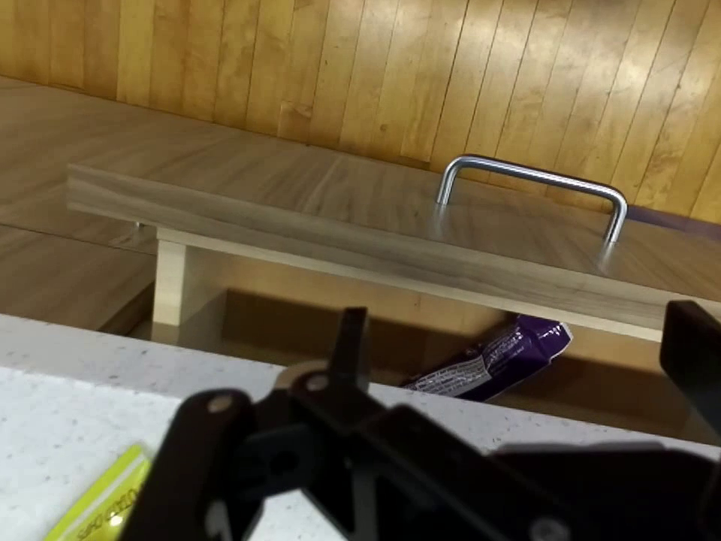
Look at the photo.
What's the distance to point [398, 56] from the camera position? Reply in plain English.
965 mm, roughly.
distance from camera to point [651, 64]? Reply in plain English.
The camera is 930 mm from point [651, 64].
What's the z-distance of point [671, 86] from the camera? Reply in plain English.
I'd estimate 939 mm.
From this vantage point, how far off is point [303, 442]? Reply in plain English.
Close to 116 mm.
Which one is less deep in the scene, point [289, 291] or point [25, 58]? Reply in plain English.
Point [289, 291] is in front.
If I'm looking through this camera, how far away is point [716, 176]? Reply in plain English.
Estimated at 984 mm.
